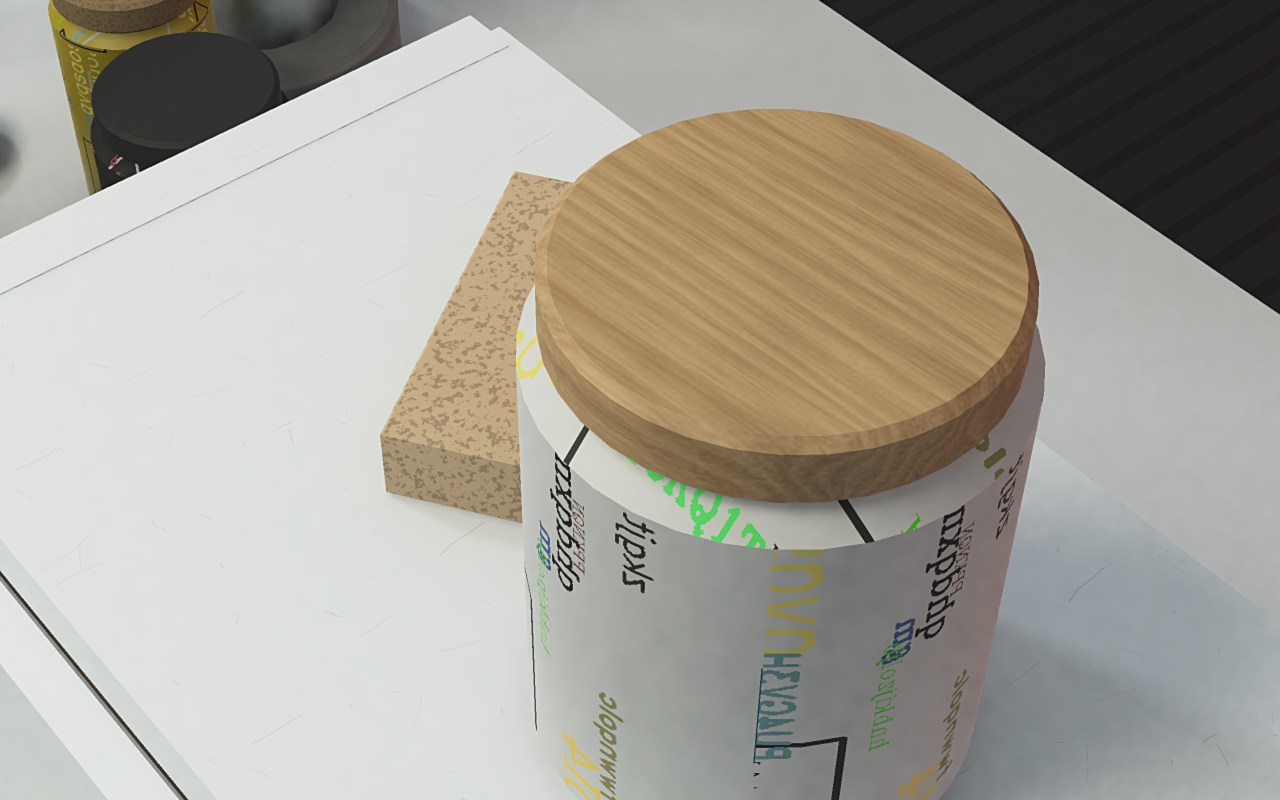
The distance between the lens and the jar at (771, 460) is 0.331 metres.
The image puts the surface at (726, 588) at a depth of 0.349 metres.
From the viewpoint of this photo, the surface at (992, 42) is 2.533 metres away.
